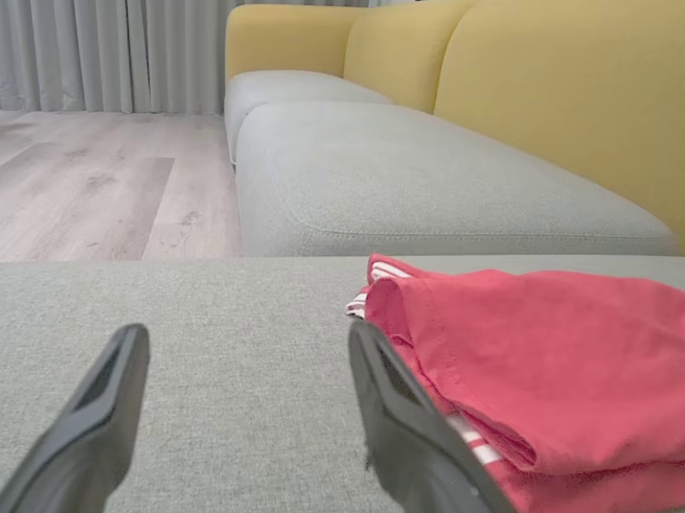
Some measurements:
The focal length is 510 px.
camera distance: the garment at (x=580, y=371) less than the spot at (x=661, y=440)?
No.

